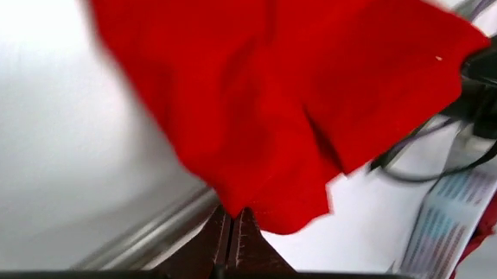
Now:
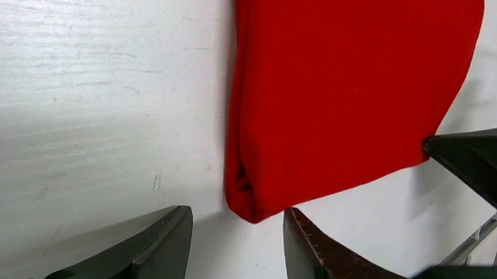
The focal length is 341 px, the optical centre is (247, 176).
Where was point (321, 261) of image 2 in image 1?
on the gripper
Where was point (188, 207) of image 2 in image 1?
moved
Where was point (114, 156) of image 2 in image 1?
out of view
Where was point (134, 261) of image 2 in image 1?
on the gripper
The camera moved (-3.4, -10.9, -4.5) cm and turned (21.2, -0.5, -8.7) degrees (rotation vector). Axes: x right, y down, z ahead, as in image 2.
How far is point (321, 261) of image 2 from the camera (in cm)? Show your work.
In image 1: it moves with the camera, so can't triangulate
Depth ≈ 8.5 cm
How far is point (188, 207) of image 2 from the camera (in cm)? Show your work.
In image 1: it moved, so can't triangulate
Depth ≈ 14.7 cm
